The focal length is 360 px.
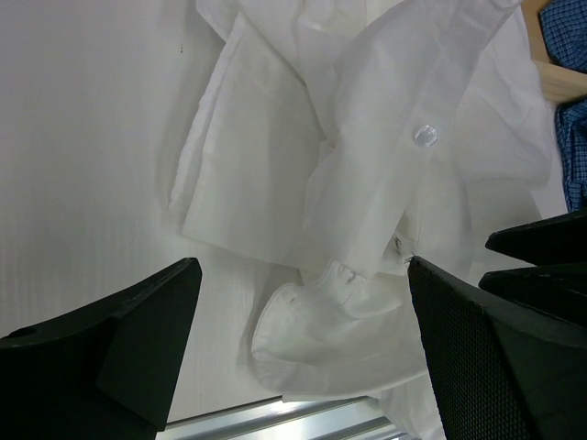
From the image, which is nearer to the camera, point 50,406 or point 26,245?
point 50,406

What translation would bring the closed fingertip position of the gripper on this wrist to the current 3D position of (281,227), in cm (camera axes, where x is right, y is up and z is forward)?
(-1.5, 1.3, 15.0)

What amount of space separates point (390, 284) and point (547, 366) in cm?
19.4

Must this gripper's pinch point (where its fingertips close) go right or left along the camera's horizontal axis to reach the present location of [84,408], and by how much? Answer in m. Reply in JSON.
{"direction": "left", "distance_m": 0.046}

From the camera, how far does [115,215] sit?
0.24 m

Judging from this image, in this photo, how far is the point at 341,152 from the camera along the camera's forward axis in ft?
0.63

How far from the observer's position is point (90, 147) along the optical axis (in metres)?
0.24

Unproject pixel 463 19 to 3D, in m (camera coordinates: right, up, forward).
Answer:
(0.085, 0.103, 0.182)

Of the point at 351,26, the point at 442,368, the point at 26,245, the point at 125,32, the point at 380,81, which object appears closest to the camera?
the point at 442,368

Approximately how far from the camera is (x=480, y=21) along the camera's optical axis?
0.18 meters

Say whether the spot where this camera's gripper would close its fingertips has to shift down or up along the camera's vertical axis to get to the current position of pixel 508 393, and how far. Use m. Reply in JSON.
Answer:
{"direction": "down", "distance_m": 0.018}

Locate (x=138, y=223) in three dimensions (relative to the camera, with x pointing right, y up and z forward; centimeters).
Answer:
(-11.2, -0.2, 24.9)

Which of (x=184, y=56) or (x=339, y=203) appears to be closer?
(x=339, y=203)

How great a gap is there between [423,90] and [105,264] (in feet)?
0.74

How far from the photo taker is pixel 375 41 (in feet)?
0.60

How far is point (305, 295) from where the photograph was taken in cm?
29.7

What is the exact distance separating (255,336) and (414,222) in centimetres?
15.6

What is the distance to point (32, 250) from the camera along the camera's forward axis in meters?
0.22

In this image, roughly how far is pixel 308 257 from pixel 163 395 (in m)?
0.20

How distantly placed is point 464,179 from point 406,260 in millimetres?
63

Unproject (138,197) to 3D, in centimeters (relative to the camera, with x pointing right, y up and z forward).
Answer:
(-11.2, 1.6, 25.0)

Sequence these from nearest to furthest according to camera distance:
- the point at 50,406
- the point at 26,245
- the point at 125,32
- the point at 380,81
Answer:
the point at 50,406
the point at 380,81
the point at 26,245
the point at 125,32

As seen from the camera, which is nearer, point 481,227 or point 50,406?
point 50,406

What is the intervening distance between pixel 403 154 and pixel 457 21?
0.238 feet

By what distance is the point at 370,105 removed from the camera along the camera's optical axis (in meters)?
0.19

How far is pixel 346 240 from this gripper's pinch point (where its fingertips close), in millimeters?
57

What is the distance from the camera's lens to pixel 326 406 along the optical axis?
31.0 centimetres
